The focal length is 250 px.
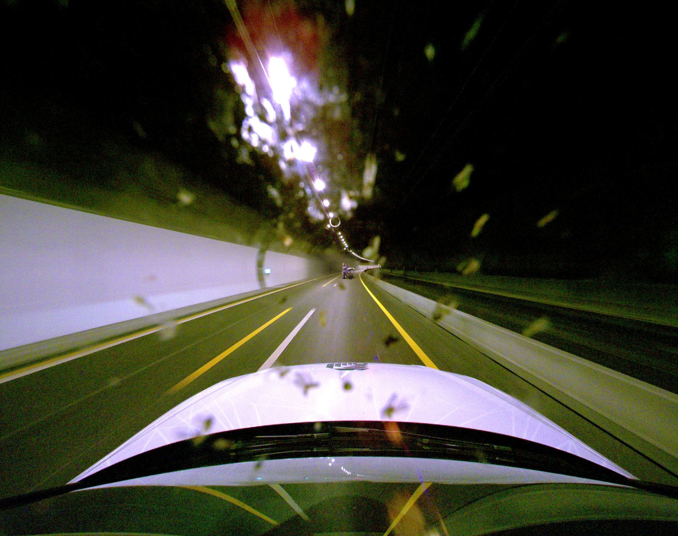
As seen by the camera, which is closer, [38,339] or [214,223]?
[38,339]

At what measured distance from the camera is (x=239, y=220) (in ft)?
47.0

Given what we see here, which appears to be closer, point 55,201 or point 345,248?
point 55,201

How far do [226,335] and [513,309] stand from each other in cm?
897

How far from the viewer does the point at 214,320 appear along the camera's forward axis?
25.0 feet

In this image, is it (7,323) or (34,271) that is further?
(34,271)

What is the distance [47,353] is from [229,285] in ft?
33.2

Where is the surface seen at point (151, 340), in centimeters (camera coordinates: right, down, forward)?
(-417, 158, 551)

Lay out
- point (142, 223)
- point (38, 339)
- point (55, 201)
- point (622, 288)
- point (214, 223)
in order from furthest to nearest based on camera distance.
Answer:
point (214, 223)
point (622, 288)
point (142, 223)
point (55, 201)
point (38, 339)

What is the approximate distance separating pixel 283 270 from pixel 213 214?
49.5 feet

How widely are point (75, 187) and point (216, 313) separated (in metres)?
4.80

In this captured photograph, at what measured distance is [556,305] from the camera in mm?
9494

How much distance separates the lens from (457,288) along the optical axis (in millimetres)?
17445

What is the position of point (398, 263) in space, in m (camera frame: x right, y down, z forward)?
(12.13, -0.54, 55.87)

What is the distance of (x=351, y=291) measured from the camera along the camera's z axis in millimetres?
15842

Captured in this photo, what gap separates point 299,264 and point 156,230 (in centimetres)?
2482

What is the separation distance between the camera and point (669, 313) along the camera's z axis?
7.13 meters

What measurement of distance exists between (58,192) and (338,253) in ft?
226

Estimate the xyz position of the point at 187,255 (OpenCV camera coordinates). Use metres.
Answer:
(-6.74, -0.46, 10.97)

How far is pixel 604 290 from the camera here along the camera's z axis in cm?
963

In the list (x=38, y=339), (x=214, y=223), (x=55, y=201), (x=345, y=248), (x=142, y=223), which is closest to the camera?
(x=38, y=339)

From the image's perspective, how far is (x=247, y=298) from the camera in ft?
43.1

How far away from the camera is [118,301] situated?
24.8 ft
